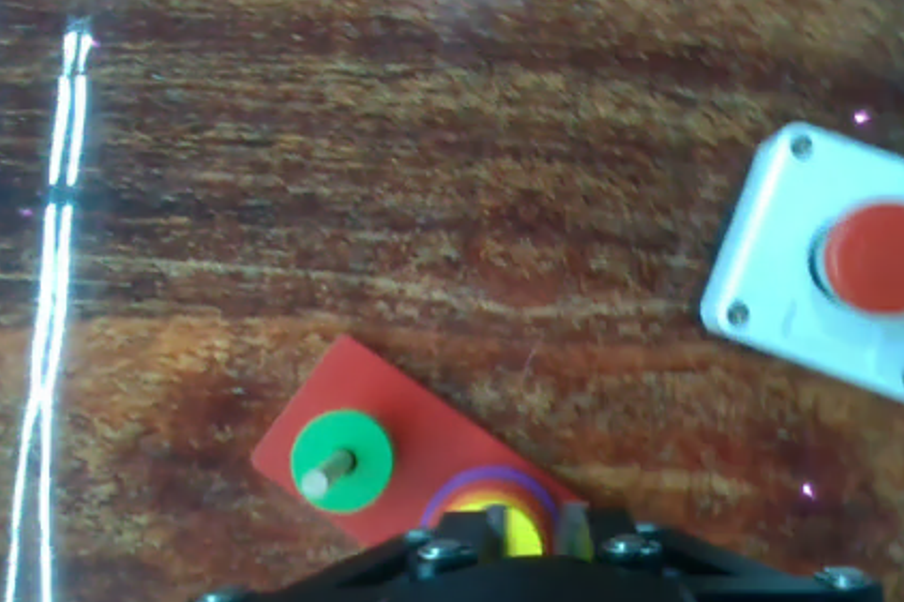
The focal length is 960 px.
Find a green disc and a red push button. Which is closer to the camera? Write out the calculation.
Green disc: pixel (339, 431), depth ~ 32.3 cm
Red push button: pixel (885, 243), depth ~ 27.0 cm
Compare the depths: 27.0 < 32.3
Closer: red push button
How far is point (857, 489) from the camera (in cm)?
36.2
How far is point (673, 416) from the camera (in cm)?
36.3
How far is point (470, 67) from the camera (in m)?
0.367
